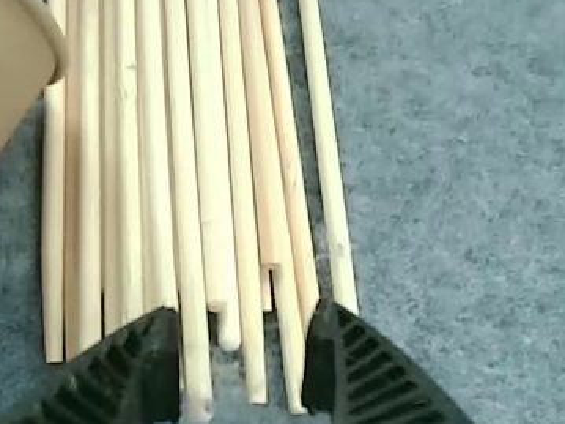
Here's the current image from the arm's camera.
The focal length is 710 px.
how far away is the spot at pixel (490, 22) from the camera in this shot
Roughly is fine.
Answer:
approximately 0.23 m
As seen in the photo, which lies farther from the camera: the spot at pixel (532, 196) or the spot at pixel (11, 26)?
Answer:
the spot at pixel (532, 196)
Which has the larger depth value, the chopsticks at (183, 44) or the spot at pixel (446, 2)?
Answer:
the spot at pixel (446, 2)
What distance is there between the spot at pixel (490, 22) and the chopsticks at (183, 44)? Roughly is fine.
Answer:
approximately 0.10 m
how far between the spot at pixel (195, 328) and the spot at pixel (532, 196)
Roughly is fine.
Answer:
approximately 0.11 m
